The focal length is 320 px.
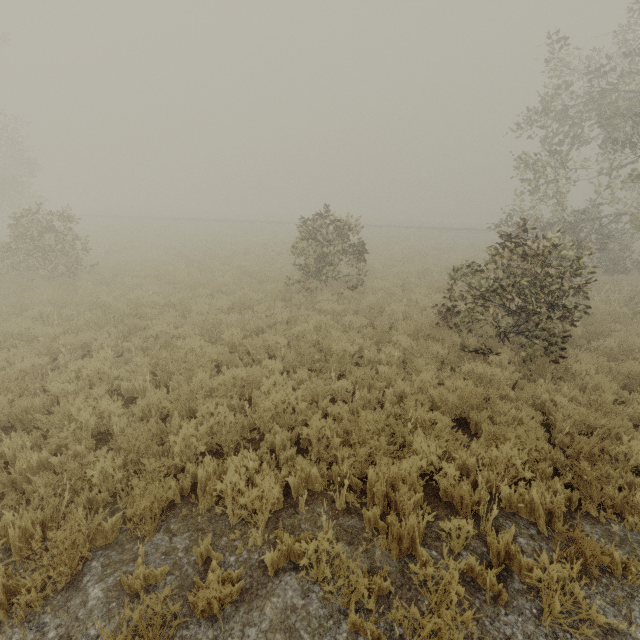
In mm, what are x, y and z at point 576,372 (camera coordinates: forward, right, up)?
(6723, 5389, -1103)

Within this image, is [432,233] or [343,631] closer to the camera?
[343,631]

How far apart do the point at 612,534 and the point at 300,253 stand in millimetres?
9777

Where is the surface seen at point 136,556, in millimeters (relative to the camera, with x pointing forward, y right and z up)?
(3367, -1931, -2489)

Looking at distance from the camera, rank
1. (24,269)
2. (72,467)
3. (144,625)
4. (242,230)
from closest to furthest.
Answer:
(144,625) → (72,467) → (24,269) → (242,230)

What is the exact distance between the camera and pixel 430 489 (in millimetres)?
4441

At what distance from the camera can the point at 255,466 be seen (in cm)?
435

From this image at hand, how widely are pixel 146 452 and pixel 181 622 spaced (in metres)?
2.25

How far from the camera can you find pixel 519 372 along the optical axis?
739 centimetres

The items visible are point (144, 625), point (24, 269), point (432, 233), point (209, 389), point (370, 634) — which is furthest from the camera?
point (432, 233)

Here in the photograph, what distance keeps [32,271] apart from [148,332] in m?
8.89

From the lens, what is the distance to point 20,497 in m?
4.04

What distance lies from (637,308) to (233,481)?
13693 mm

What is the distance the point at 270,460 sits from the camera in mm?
4727

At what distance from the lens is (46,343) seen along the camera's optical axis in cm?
720

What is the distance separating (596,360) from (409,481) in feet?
20.7

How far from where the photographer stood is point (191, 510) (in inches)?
157

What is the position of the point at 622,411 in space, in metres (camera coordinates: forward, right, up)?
(5.66, 5.35, -1.62)

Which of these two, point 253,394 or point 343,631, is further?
point 253,394

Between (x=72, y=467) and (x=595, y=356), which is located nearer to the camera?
(x=72, y=467)

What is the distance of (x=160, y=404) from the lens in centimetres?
545

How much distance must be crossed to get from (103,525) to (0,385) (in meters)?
4.07

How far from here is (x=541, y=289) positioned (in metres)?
6.79
